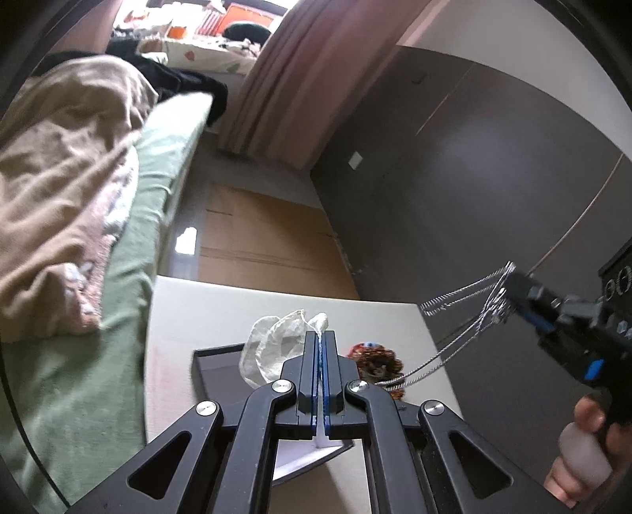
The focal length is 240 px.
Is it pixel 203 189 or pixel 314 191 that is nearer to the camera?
pixel 203 189

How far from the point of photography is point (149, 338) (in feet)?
0.617

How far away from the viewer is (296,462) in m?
0.173

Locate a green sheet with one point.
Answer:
(99,356)

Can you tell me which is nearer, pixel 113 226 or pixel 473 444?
pixel 473 444

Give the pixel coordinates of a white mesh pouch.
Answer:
(273,348)

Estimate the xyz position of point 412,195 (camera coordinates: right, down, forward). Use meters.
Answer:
(0.385, -0.320, 0.899)

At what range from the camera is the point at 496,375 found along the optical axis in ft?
1.739

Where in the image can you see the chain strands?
[442,356]

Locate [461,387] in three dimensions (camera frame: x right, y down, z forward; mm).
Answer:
(458, 360, 618)

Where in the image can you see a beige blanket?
(59,198)

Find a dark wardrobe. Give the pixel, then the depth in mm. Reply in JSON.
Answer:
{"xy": [474, 178], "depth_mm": 666}

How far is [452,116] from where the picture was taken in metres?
0.725

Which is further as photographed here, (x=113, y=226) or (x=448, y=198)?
(x=448, y=198)

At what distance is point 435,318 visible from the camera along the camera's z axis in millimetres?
758

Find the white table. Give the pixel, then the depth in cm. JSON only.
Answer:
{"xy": [190, 308], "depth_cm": 23.3}

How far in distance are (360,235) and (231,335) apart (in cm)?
98.7

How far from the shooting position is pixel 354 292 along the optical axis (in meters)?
1.102

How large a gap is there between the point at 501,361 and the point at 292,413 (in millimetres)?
739

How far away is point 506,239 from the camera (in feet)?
1.858

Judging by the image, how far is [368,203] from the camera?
112.0 cm

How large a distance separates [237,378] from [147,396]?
0.089 m

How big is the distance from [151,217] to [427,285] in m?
0.828
